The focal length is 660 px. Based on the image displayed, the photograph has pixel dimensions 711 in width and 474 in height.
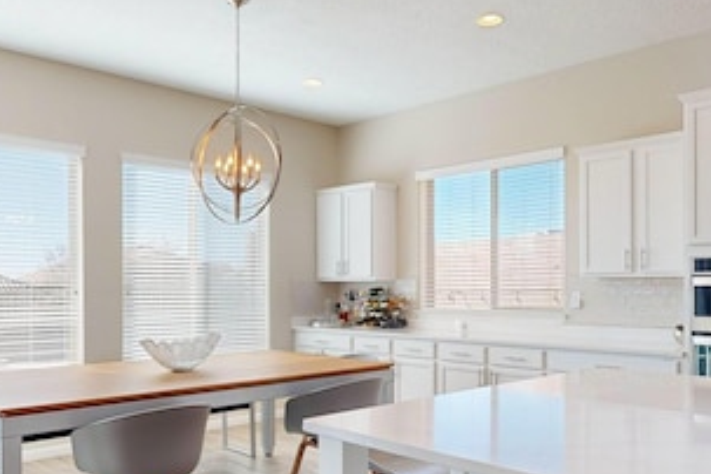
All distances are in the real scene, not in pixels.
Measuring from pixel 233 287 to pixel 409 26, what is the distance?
2.87 m

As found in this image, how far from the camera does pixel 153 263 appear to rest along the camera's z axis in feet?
18.1

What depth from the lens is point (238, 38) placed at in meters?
4.46

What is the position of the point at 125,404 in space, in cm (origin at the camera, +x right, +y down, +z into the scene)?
(-98, 72, 278)

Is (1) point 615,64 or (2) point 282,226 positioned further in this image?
(2) point 282,226

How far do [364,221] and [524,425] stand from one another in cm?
453

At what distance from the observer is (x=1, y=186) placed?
4724mm

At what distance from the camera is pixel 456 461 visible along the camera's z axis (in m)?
1.37

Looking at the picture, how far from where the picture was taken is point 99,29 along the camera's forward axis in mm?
4325

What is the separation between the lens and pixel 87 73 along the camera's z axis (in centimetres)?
517

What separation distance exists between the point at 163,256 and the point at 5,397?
2.89m

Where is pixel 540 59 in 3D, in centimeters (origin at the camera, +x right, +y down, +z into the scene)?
(134, -127, 491)

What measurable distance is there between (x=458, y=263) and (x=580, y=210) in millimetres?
1301

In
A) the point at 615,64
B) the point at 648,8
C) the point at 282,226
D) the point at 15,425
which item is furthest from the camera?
the point at 282,226

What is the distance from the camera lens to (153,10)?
4023 mm

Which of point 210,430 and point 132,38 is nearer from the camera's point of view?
point 132,38

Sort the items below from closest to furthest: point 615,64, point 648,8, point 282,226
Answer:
point 648,8, point 615,64, point 282,226

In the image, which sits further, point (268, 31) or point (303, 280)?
point (303, 280)

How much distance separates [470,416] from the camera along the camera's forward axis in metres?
1.80

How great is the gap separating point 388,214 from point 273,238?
1106 millimetres

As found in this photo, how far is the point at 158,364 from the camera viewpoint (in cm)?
380

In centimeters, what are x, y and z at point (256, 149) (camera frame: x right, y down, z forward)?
(-90, -78, 613)

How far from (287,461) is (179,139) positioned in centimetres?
281
